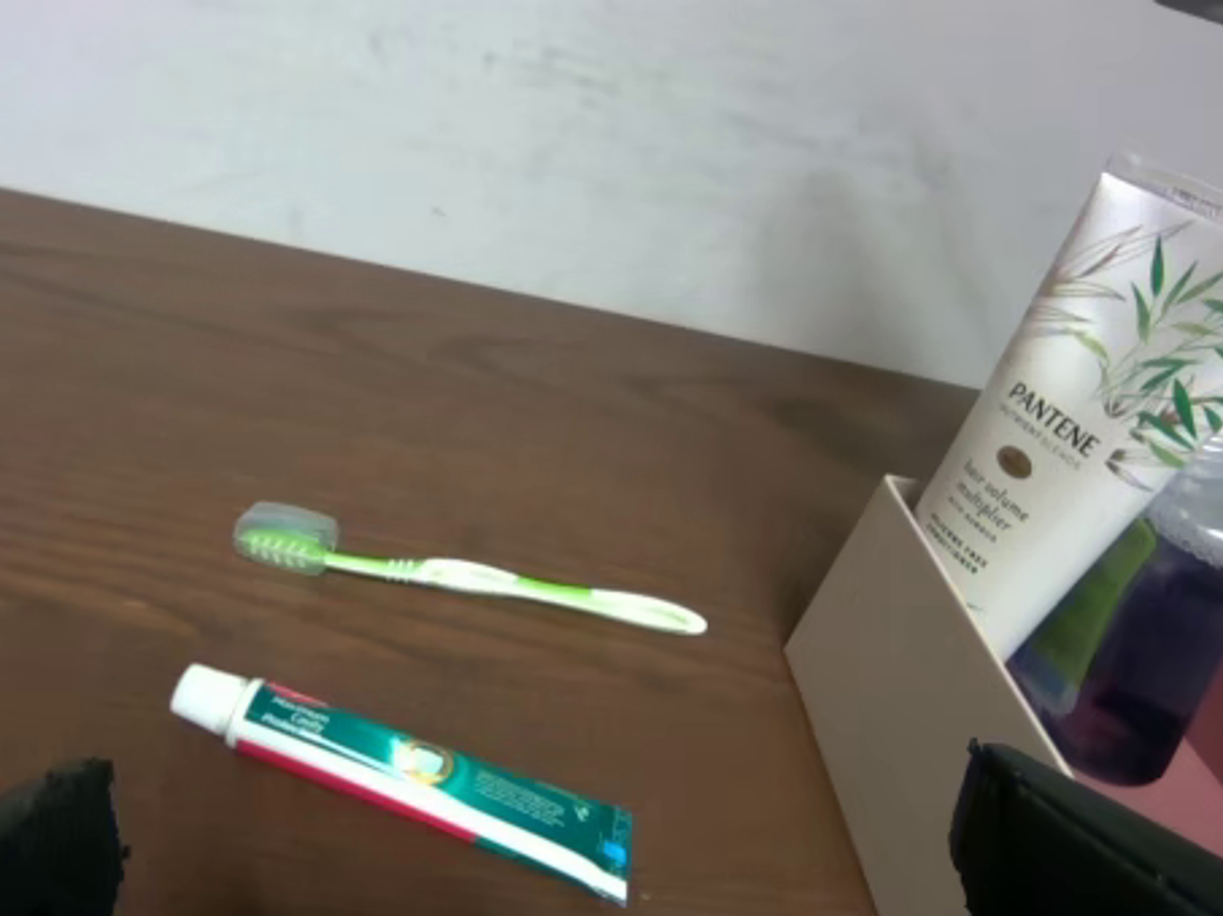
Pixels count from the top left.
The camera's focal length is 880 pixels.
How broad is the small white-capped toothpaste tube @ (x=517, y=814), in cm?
I'd put it at 2.1cm.

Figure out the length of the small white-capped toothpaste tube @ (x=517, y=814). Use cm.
Best guess, 14.4cm.

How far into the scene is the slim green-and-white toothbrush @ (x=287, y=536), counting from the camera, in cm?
Around 33.3cm.

